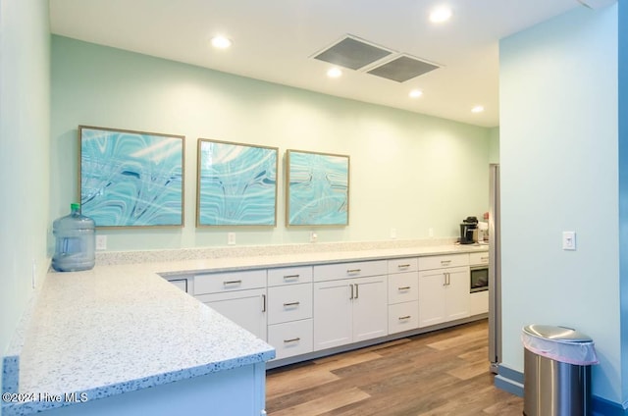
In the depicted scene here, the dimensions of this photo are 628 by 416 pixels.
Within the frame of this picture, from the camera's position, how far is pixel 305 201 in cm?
381

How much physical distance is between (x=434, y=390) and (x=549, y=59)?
2424 mm

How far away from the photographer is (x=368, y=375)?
9.87 feet

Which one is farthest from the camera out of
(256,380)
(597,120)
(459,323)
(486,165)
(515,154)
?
(486,165)

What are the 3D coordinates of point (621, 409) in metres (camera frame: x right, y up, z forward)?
(1.76, -1.15, 2.17)

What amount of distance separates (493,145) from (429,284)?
2.69 m

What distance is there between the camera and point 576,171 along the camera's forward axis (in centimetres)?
237

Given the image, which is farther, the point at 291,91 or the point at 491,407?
the point at 291,91

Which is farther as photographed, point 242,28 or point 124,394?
point 242,28

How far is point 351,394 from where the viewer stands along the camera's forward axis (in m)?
2.67

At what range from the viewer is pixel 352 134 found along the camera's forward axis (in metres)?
4.23

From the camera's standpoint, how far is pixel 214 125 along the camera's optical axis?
3.37 metres

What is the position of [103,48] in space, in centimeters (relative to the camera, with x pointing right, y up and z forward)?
(-161, 122, 291)

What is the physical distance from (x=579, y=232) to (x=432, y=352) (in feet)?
5.84

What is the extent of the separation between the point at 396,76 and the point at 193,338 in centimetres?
306

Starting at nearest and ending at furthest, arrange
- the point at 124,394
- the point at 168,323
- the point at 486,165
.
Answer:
the point at 124,394 → the point at 168,323 → the point at 486,165

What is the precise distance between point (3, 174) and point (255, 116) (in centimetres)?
282

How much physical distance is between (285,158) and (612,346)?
112 inches

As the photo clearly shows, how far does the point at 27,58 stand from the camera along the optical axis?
1.43m

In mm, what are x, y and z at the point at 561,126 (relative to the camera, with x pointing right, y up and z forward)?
(1597, 528, 2445)

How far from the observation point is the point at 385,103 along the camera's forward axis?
173 inches

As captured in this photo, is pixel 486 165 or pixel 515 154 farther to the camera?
pixel 486 165

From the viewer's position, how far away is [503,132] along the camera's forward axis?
109 inches
